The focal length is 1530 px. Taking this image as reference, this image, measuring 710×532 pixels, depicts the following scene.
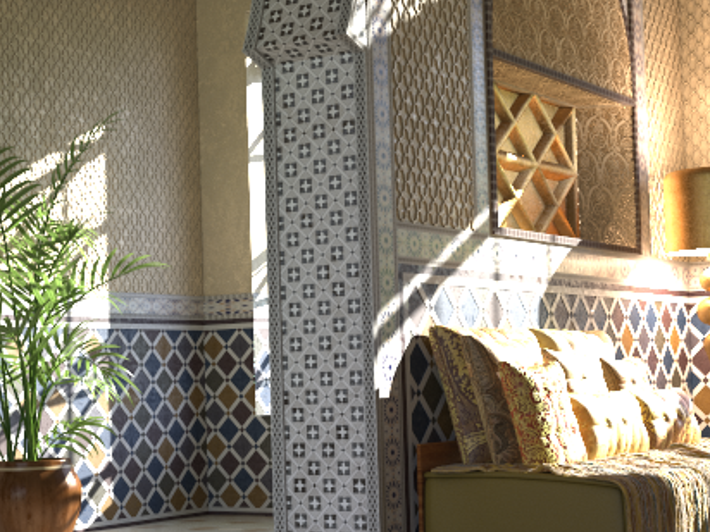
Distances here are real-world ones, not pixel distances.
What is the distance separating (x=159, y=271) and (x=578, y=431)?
687 centimetres

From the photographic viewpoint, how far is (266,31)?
864 centimetres

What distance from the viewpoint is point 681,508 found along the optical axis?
27.6ft

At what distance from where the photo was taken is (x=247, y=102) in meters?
15.1

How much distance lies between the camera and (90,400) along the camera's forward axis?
1382 centimetres

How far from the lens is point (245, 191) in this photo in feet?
49.5

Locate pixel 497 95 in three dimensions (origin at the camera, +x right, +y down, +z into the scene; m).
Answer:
(0.97, -1.15, 10.40)

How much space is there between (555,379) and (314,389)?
138 centimetres

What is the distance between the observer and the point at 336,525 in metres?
8.38

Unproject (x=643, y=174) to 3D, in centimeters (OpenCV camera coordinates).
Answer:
(224, -71, 1186)

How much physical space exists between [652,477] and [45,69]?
24.7ft

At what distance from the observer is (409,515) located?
28.1ft

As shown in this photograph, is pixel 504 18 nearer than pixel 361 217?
No

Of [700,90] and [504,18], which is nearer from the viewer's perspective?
[504,18]

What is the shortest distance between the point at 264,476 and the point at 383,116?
692 centimetres

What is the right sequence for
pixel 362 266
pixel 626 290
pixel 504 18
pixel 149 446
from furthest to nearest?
pixel 149 446 → pixel 626 290 → pixel 504 18 → pixel 362 266

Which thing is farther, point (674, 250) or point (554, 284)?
point (674, 250)

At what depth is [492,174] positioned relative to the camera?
966 centimetres

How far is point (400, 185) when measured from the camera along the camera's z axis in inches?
343

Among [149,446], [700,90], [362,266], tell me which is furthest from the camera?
[149,446]

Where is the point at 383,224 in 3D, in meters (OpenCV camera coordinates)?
(0.16, -0.23, 8.52)

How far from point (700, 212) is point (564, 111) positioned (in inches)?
50.0

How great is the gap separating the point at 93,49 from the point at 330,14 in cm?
623
